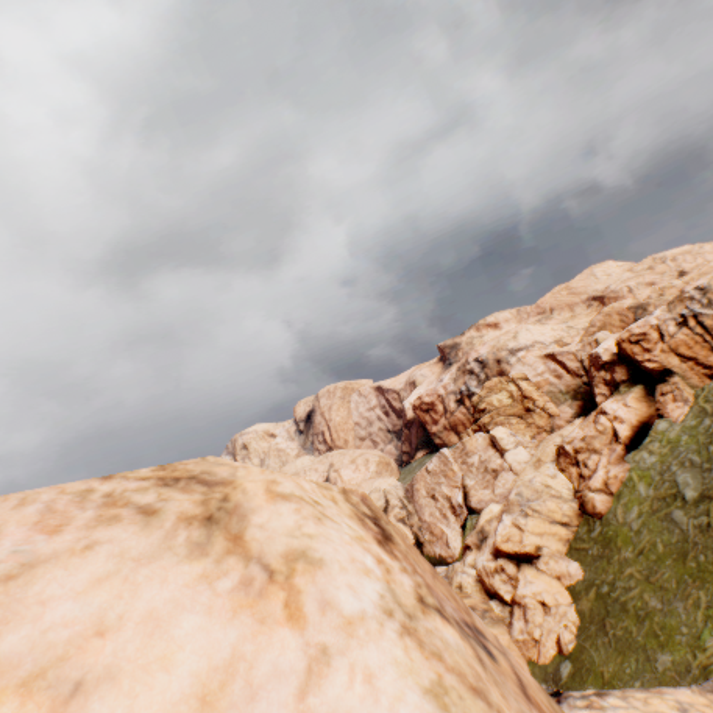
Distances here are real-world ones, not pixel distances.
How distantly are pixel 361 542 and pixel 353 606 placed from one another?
0.84 metres

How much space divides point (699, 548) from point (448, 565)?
18670mm

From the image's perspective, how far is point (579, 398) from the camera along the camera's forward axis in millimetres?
43581

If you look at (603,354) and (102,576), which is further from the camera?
(603,354)

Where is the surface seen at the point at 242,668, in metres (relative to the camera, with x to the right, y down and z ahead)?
(-0.59, 1.63, 2.66)

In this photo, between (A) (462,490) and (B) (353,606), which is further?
(A) (462,490)

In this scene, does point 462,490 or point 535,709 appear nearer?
point 535,709

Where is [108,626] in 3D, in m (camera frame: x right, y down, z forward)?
(-1.33, 1.44, 2.72)

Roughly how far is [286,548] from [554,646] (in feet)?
102

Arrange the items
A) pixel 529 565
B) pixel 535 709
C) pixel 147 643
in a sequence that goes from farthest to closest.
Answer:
pixel 529 565, pixel 535 709, pixel 147 643

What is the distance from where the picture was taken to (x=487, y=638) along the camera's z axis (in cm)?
421

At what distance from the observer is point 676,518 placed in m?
27.5

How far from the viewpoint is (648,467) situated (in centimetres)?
3151

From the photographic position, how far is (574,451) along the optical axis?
36723 mm

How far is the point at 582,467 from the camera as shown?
117 ft

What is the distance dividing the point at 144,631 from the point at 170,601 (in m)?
0.22

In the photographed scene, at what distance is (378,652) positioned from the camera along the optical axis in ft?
9.59

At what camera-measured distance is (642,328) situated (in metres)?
36.3

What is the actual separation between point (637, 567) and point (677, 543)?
248cm

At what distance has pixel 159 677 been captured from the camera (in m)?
2.53

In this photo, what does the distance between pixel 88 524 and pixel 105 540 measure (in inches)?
8.6

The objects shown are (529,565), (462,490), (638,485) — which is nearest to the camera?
(638,485)

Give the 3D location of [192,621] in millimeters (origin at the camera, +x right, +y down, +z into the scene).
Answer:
(-919, 1488, 2855)
